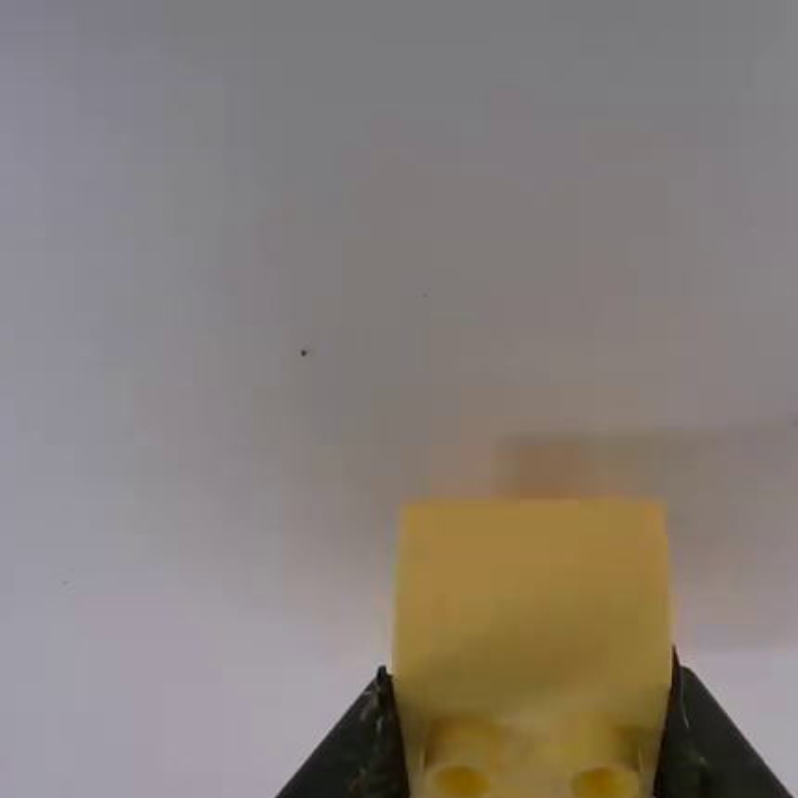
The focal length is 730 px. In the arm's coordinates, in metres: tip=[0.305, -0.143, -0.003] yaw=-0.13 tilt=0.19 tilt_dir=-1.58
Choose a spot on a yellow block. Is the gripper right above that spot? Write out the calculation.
Yellow block: at (533, 613)
Spot straight below the gripper: (509, 715)
Gap right in the picture ≈ 0.003 m
Gap up in the picture ≈ 0.018 m
Picture right, in the arm's axes = (cos(yaw), sin(yaw)) = (cos(-0.13), sin(-0.13)) = (0.992, -0.130)
Picture up, in the arm's axes = (-sin(yaw), cos(yaw)) = (0.130, 0.992)
Move = gap right × picture right + gap up × picture up = 0.003 × (0.992, -0.130) + 0.018 × (0.130, 0.992) = (0.005, 0.017) m
Goal = tip + move = (0.305, -0.143) + (0.005, 0.017) = (0.310, -0.126) m
Length of the move = √(0.005² + 0.017²) = 0.018 m
Lined up (within 0.02 m)? 0.018 < 0.02, so yes
